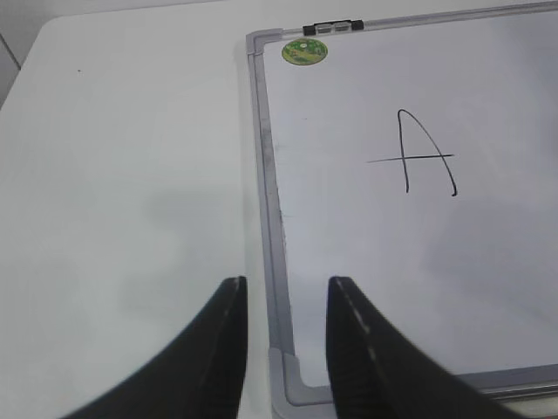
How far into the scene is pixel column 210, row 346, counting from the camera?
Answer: 8.1 cm
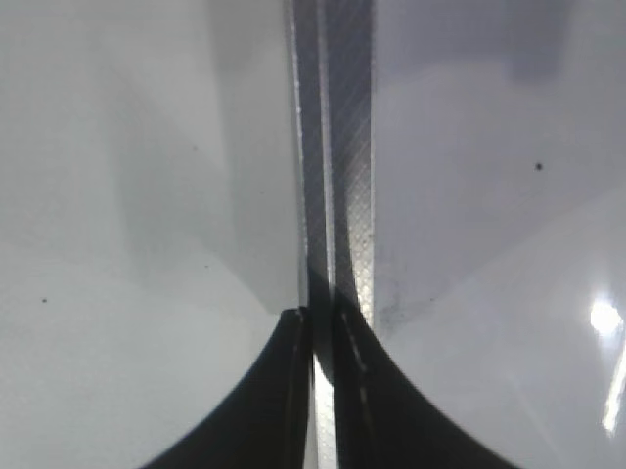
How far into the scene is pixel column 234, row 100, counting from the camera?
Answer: 10.2 cm
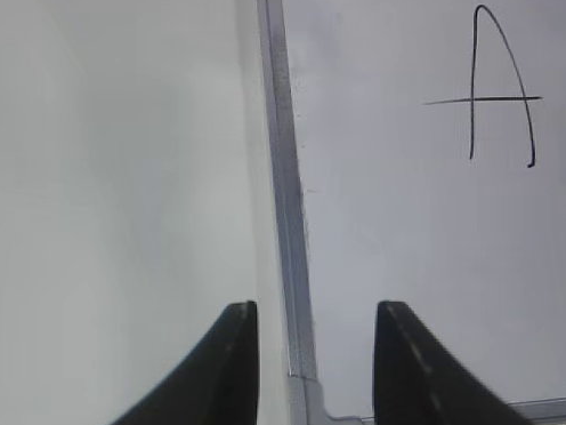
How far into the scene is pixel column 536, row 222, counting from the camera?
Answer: 37.4 cm
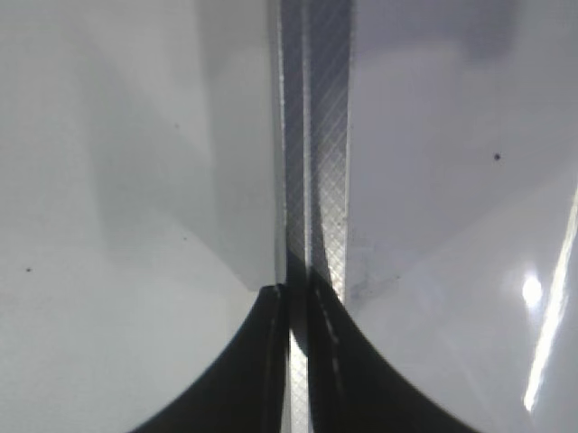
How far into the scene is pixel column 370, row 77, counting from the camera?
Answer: 10.3 cm
